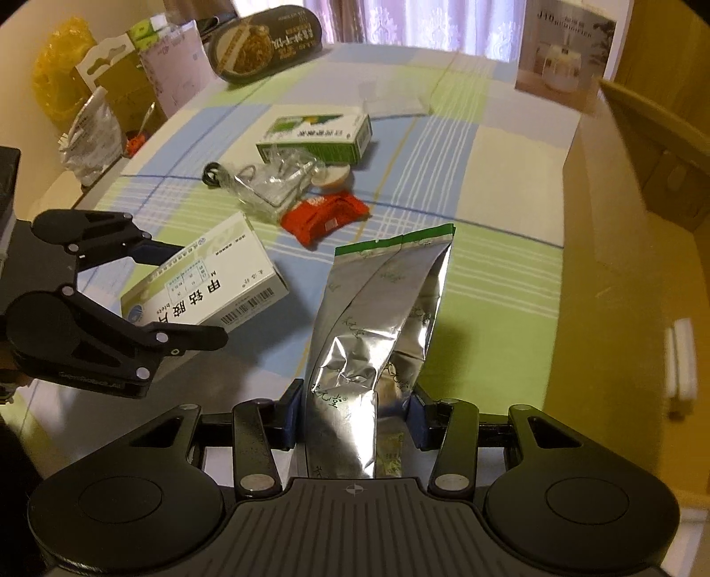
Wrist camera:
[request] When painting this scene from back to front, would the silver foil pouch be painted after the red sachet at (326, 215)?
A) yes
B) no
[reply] A)
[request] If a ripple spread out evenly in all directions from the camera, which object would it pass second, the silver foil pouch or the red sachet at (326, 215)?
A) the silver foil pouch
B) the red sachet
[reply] B)
